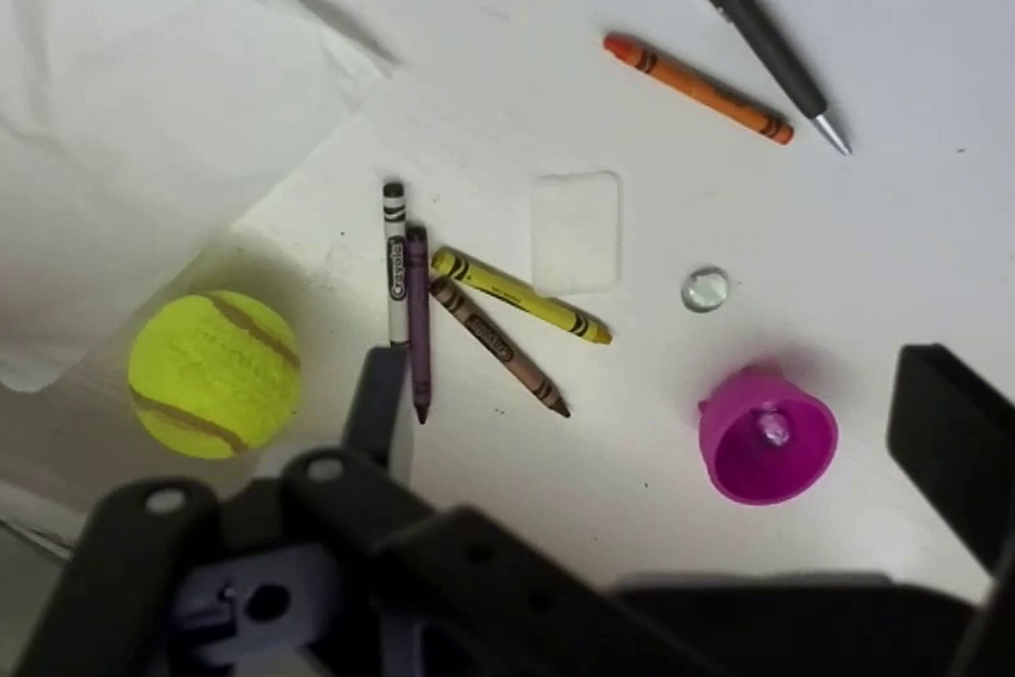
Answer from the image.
Ranking the tennis ball at pixel (215, 376) and the yellow crayon at pixel (524, 294) by depth, the farther comes out as the yellow crayon.
The width of the tennis ball at pixel (215, 376) is 59 millimetres.
Relative to the camera, the brown crayon at pixel (499, 349) sits at a depth of 378 millimetres.
Comparing the magenta cup at pixel (767, 435) and the pen at pixel (750, 14), the more distant object is the magenta cup.
